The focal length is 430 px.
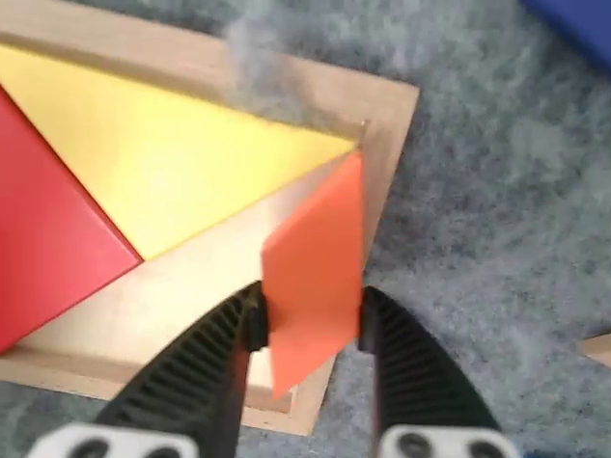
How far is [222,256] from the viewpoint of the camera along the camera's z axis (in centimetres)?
13.2

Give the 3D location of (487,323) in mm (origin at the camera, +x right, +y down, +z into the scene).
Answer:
(59, 31, 141)

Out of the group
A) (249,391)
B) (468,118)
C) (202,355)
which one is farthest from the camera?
(249,391)

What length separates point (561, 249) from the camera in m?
0.13

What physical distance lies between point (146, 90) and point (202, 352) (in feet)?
0.21

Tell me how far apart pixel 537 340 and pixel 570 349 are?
0.041ft

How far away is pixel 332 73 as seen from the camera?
104 mm

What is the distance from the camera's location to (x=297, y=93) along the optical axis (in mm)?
105

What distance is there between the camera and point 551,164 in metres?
0.12

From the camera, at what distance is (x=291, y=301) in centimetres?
11.4

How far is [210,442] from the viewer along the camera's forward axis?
74 millimetres

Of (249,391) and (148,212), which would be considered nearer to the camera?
(148,212)

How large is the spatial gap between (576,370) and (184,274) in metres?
0.14

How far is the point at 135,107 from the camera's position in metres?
0.11

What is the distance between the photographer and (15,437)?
0.561 ft

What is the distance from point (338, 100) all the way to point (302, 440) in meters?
0.13

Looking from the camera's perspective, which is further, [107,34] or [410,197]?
[410,197]

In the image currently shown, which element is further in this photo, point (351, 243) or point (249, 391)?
point (249, 391)

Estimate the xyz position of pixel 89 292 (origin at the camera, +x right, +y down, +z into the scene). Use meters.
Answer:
(-0.063, 0.019, 0.130)

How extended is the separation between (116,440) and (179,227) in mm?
60

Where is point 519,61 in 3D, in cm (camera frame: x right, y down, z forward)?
(5.4, -4.2, 10.9)

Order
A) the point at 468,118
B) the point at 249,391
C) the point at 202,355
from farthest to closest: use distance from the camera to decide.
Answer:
the point at 249,391, the point at 468,118, the point at 202,355

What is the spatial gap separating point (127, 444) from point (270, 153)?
70mm
